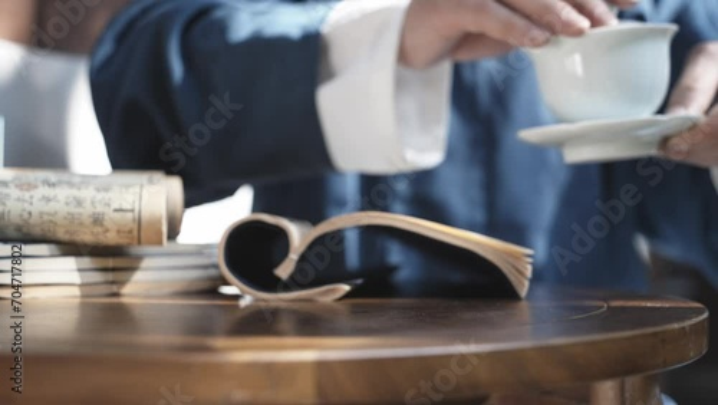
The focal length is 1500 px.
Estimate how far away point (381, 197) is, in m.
1.21
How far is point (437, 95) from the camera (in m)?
1.00
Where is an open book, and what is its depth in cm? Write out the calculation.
Pixel: (296, 240)
Opposite edges: (218, 252), (532, 252)
Size in pixels = 532 − 218 = 314 px
Physical size ≈ 18.2 cm
Depth = focal length × physical size ÷ size in pixels = 1500 × 18.2 ÷ 314 = 86.9 cm
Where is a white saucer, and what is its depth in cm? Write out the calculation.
Pixel: (609, 137)
Opposite edges: (519, 137), (701, 118)
Size in pixels = √((701 − 519)² + (137 − 118)²) = 183 px
Physical size ≈ 11.3 cm
Depth = focal length × physical size ÷ size in pixels = 1500 × 11.3 ÷ 183 = 92.6 cm
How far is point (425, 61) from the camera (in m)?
0.97
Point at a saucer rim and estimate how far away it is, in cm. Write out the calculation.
Pixel: (592, 124)
Opposite edges: (519, 135), (704, 117)
Size in pixels = √((704 − 519)² + (135 − 117)²) = 186 px
Physical size ≈ 11.5 cm
Depth = focal length × physical size ÷ size in pixels = 1500 × 11.5 ÷ 186 = 92.7 cm
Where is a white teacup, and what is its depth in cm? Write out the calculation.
Pixel: (606, 72)
Opposite edges: (540, 85), (669, 59)
Size in pixels = √((669 − 540)² + (85 − 59)²) = 132 px
Physical size ≈ 8.4 cm
Depth = focal length × physical size ÷ size in pixels = 1500 × 8.4 ÷ 132 = 95.5 cm
